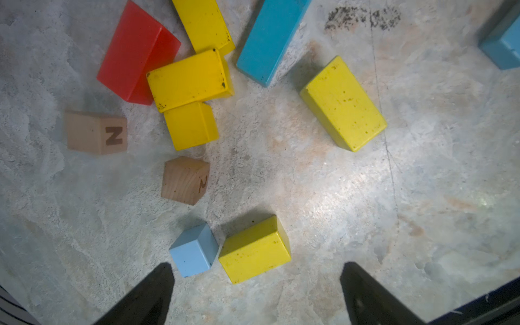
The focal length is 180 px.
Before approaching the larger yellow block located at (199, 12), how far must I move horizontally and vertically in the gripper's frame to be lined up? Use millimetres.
43 mm left; 121 mm up.
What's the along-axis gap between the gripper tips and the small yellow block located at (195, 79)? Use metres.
0.08 m.
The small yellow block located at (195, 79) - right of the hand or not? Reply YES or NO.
NO.
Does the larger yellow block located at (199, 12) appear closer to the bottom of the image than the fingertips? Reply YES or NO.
NO.
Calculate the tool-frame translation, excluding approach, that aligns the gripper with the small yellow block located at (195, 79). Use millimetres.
44 mm left; 80 mm up.
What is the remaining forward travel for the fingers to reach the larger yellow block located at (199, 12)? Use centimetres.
11 cm.
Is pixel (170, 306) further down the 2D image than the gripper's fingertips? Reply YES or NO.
YES.
